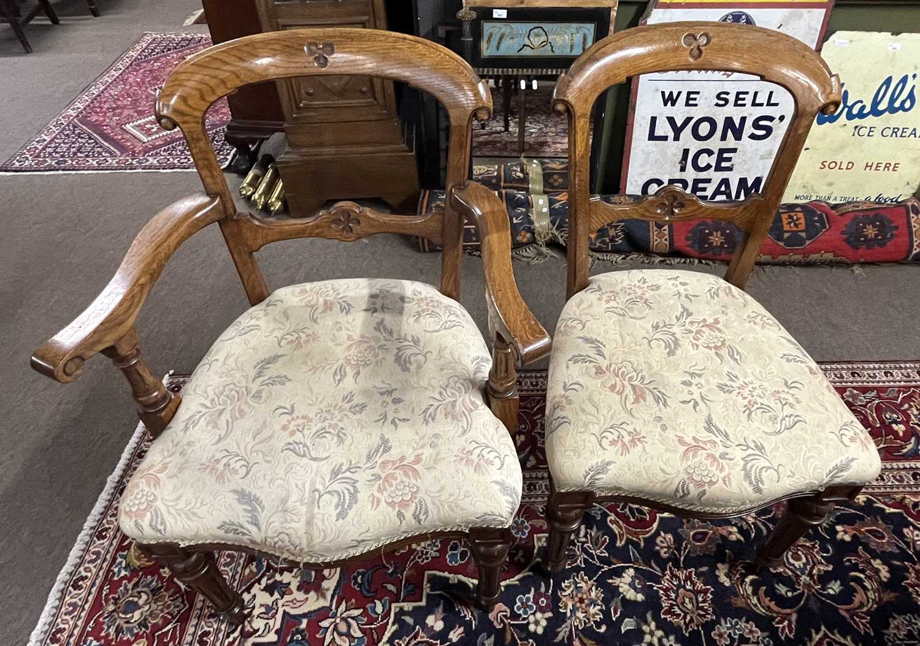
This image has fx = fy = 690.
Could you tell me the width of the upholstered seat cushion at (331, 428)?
About 493 millimetres
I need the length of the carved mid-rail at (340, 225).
About 313 millimetres
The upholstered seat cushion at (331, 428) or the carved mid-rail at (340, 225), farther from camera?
The carved mid-rail
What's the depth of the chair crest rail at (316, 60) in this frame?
About 960 millimetres
